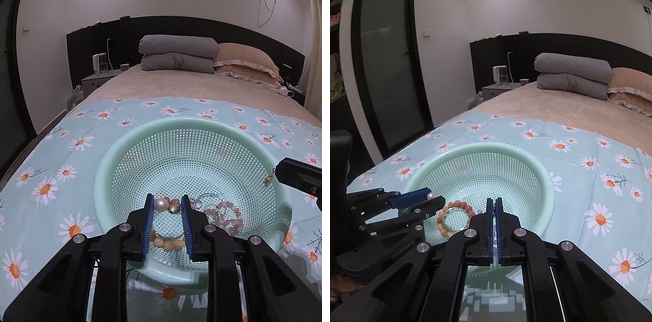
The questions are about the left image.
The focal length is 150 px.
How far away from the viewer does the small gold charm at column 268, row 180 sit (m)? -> 0.151 m.
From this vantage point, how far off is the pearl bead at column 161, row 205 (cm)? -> It's 18.9 cm away.
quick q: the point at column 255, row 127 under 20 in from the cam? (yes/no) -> Yes
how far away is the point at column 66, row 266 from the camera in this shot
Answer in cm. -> That's 4.7 cm.
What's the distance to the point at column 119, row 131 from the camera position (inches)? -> Close to 13.6 in.
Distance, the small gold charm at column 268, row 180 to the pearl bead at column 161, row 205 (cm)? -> Best guess: 14.0 cm.
